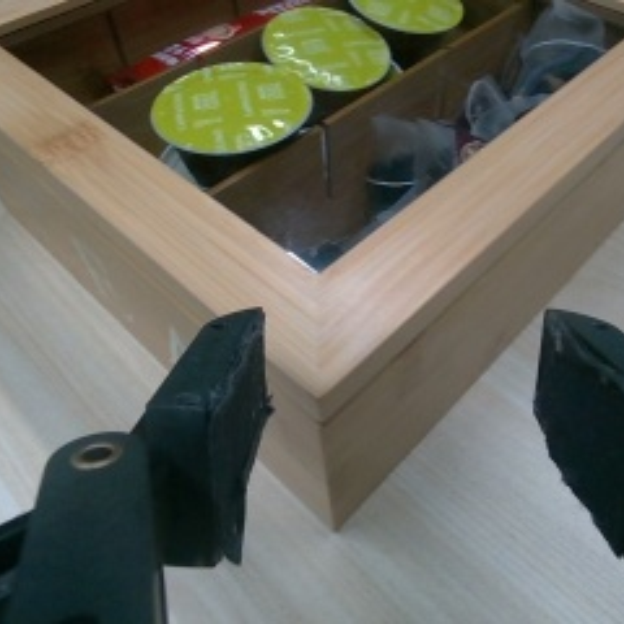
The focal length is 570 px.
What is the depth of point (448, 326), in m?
0.150
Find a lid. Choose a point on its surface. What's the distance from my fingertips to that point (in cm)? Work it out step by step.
Where the fingertips would meet: pixel (397, 344), depth ≈ 11.2 cm
Lid: pixel (232, 107), depth ≈ 18.5 cm
Ahead = object depth − fingertip depth = 18.5 − 11.2 = 7.3 cm
Right of the fingertips ≈ -4.8 cm
Down from the fingertips ≈ -7.3 cm
Distance = √(ahead² + right² + down²) = √(7.3² + (-4.8)² + (-7.3)²) = 11.4 cm
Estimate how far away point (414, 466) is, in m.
0.194
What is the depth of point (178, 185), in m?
0.153
